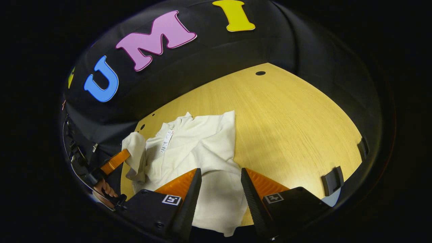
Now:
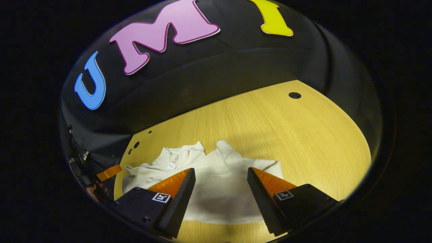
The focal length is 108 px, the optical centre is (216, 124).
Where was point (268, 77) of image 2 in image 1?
[241, 63]
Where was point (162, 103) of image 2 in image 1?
[162, 90]
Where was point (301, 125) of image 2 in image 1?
[261, 92]
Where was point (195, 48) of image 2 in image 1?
[182, 50]
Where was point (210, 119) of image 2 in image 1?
[198, 97]
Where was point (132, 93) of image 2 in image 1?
[139, 84]
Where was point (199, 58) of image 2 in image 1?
[186, 56]
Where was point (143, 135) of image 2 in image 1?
[147, 118]
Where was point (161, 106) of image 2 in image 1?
[162, 92]
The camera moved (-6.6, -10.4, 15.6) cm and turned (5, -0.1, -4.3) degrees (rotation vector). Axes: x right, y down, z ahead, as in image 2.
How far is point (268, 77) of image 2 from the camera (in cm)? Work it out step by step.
Match in image 1: (241, 63)
Lens distortion: too large to triangulate
Estimated depth ≈ 42.1 cm
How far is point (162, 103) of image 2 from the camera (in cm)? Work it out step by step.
Match in image 1: (162, 90)
Lens distortion: too large to triangulate
Estimated depth ≈ 45.4 cm
